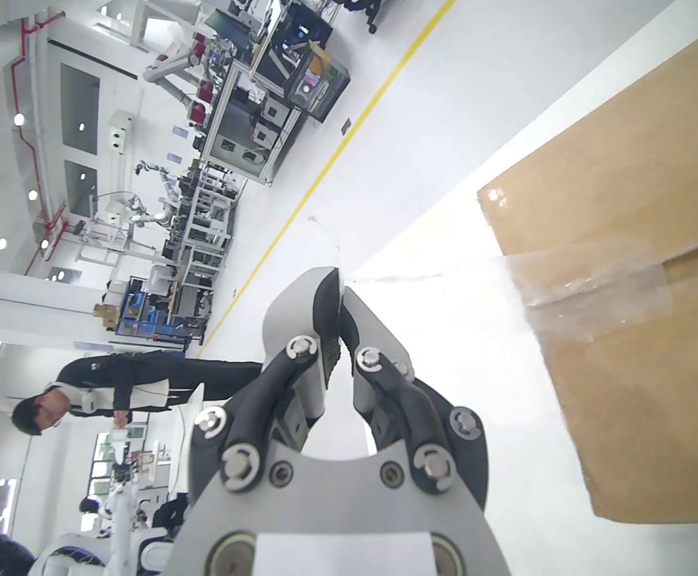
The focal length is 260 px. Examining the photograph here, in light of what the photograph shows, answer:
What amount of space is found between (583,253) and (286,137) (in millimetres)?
3366

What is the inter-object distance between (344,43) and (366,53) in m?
0.698

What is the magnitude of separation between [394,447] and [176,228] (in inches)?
221.18

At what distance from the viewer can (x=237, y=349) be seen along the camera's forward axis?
10.309 feet

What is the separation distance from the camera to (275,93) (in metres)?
2.635

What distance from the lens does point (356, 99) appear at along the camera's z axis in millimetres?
2073

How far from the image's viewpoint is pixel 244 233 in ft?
13.177

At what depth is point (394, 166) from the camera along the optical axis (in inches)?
60.55

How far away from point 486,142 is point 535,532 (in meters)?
1.303

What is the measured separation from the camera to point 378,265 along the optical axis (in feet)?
1.849

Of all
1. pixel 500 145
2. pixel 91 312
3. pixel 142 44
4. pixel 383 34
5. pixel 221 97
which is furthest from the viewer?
pixel 91 312

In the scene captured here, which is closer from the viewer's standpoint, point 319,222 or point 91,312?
point 319,222

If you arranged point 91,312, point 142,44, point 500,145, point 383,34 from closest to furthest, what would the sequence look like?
point 500,145
point 383,34
point 142,44
point 91,312

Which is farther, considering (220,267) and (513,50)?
(220,267)

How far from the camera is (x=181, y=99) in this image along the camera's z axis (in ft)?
9.479

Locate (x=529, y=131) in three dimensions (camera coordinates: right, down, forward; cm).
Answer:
(27.4, -23.2, 35.9)

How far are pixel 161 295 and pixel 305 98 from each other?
4.577 meters

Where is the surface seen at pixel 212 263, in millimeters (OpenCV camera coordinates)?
(-2452, -520, 4956)

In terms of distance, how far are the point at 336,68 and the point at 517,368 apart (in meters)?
2.752

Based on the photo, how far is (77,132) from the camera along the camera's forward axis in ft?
16.635

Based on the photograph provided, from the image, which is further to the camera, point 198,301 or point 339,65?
point 198,301

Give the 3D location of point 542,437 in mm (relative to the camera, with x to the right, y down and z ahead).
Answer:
(229, 166, 280)

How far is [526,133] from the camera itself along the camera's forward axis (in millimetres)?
362
